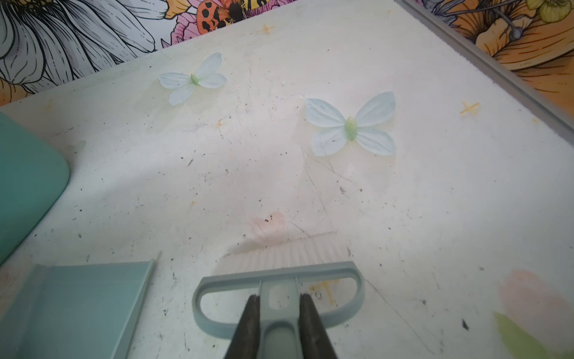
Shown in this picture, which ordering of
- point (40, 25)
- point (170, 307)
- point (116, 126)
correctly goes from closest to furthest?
1. point (170, 307)
2. point (116, 126)
3. point (40, 25)

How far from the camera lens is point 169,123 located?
0.273m

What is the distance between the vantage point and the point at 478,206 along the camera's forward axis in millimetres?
179

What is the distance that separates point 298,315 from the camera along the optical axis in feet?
0.243

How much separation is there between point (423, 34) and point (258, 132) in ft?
0.853

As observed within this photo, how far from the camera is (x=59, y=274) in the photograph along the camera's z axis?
19.0cm

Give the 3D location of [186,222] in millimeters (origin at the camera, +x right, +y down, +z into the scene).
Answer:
(-102, 41, 201)

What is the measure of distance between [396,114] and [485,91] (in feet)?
0.316

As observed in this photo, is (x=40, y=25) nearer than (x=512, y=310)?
No

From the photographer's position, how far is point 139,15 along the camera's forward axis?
0.339 m

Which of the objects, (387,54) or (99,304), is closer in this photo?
(99,304)

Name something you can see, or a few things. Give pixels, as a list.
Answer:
- brush (278,271)

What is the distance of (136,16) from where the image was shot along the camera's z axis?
338mm

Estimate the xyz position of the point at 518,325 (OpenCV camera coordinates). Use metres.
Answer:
(0.157, 0.092, 0.139)

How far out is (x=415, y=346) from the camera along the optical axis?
139mm

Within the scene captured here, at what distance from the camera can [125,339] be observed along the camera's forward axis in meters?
0.158

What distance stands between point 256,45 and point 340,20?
0.137 metres

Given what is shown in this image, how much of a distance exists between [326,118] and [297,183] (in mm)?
87
